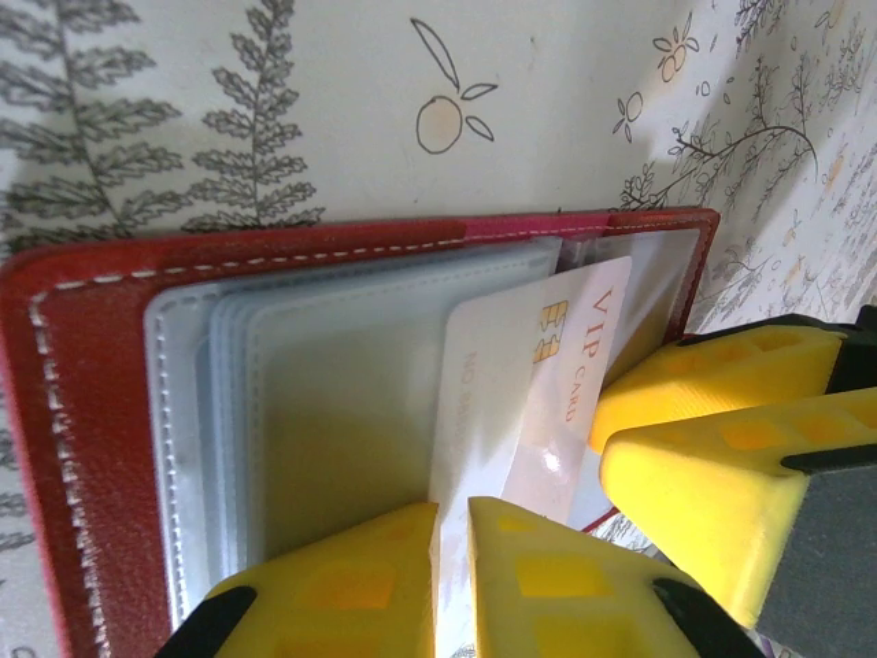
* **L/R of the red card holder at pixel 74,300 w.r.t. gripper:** left
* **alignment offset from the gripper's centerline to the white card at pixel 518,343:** 1.2 cm to the right, then 2.7 cm up
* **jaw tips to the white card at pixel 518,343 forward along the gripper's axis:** 1.8 cm
